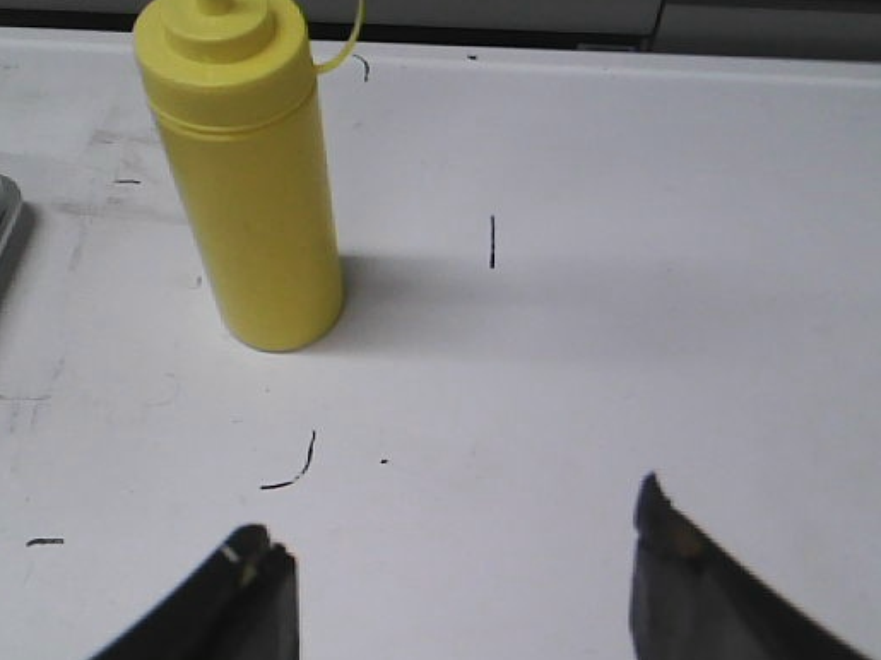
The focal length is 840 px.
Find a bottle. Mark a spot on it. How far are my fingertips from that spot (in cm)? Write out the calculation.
Where the fingertips would meet: at (464, 580), depth ≈ 11.7 cm
Bottle: at (221, 43), depth ≈ 28.1 cm
Forward = object depth − fingertip depth = 28.1 − 11.7 = 16.4 cm
Right of the fingertips ≈ -7.6 cm
Down from the fingertips ≈ -13.3 cm
Straight-line distance = √(forward² + right² + down²) = √(16.4² + (-7.6)² + (-13.3)²) = 22.4 cm
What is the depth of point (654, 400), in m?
0.405
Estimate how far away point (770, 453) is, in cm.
39.0
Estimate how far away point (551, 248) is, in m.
0.459
